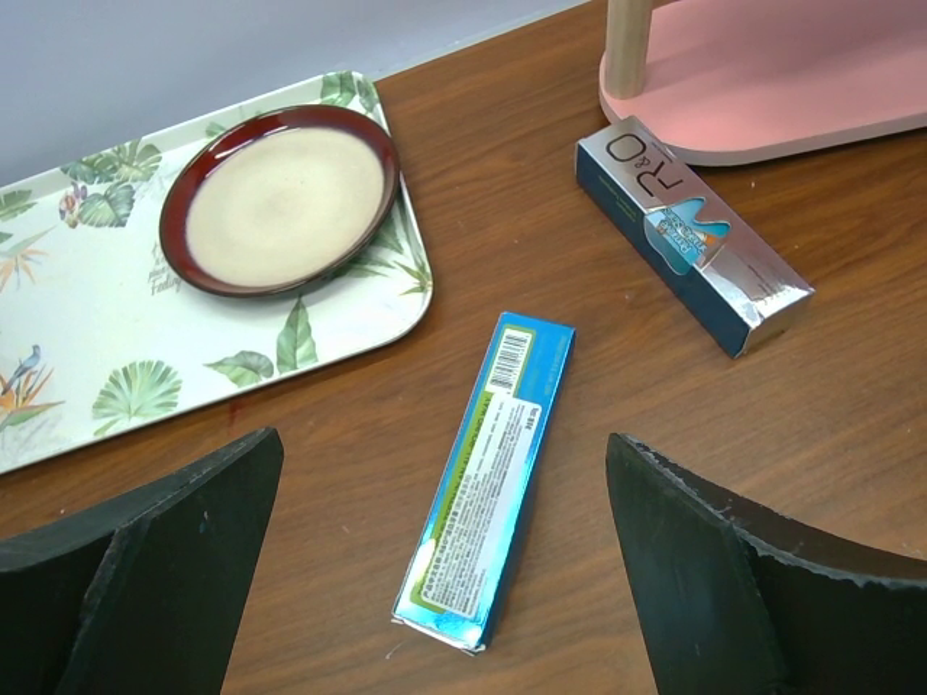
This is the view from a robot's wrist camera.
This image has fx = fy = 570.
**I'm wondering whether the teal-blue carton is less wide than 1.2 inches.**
no

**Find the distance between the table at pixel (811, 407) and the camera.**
around 13.3 inches

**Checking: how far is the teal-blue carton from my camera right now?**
around 12.2 inches

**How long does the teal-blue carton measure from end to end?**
around 7.3 inches

